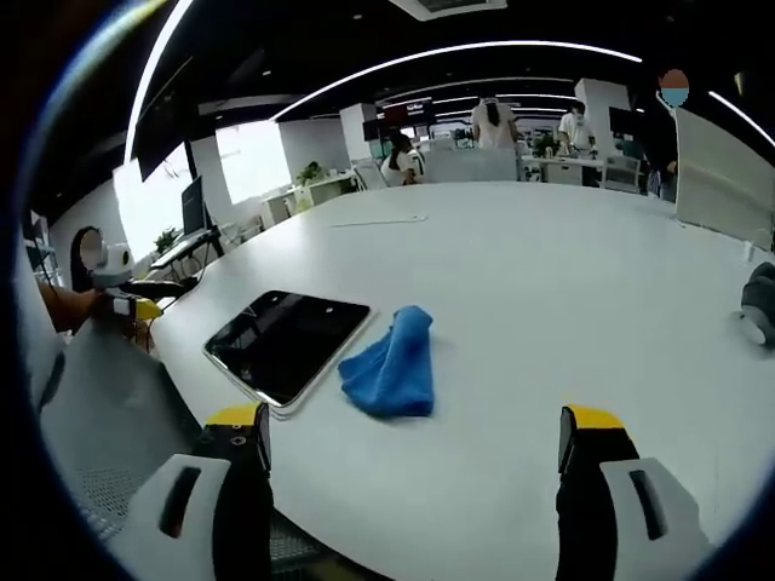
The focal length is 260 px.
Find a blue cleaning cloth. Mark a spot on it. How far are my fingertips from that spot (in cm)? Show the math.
Where the fingertips would meet: at (422, 397), depth ≈ 12.8 cm
Blue cleaning cloth: at (389, 380), depth ≈ 18.7 cm
Forward = object depth - fingertip depth = 18.7 - 12.8 = 5.9 cm
Right of the fingertips ≈ -2.1 cm
Down from the fingertips ≈ 1.1 cm
Total distance = √(forward² + right² + down²) = √(5.9² + (-2.1)² + 1.1²) = 6.4 cm
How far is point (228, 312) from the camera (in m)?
0.370
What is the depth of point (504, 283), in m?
0.301
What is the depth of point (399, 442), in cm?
15.5
